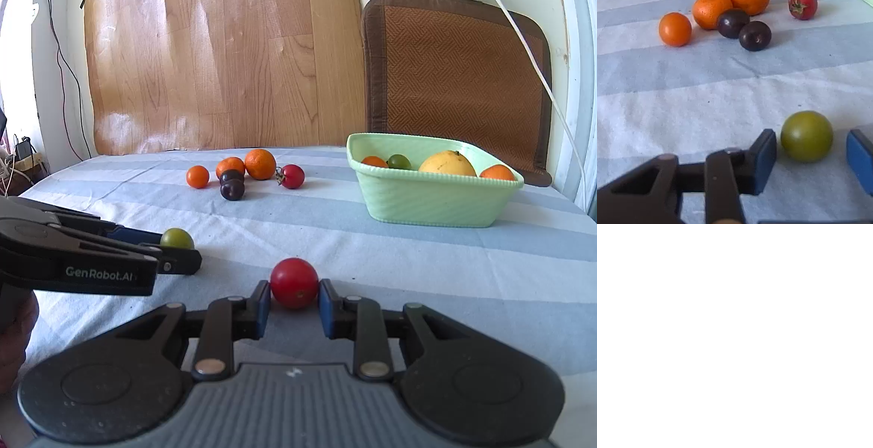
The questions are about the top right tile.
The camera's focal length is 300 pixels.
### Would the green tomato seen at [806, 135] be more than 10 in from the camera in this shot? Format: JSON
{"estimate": false}

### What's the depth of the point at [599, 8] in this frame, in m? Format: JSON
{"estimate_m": 0.37}

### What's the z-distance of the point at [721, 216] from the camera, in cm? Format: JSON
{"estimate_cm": 7}

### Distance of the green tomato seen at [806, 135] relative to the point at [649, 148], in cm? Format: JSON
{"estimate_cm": 10}

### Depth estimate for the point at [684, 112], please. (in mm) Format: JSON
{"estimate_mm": 202}

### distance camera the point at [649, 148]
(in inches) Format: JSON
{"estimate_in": 7}

